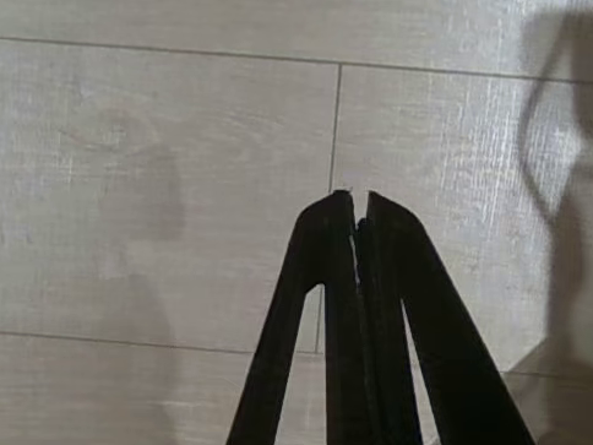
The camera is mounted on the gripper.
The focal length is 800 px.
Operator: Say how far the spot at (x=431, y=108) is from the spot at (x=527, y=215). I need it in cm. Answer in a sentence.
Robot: The estimated distance from the spot at (x=527, y=215) to the spot at (x=431, y=108) is 9.5cm.
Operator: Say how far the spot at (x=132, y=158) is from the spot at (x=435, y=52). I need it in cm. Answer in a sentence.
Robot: The estimated distance from the spot at (x=435, y=52) to the spot at (x=132, y=158) is 20.9cm.
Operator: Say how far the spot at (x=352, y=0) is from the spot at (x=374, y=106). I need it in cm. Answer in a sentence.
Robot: The estimated distance from the spot at (x=374, y=106) to the spot at (x=352, y=0) is 6.8cm.
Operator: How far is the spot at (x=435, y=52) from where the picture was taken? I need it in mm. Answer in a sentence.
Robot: In this image, the depth of the spot at (x=435, y=52) is roughly 520mm.
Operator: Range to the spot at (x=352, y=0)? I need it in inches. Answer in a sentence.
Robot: The spot at (x=352, y=0) has a depth from the camera of 20.3in.
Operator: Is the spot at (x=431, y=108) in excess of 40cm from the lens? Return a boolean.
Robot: True
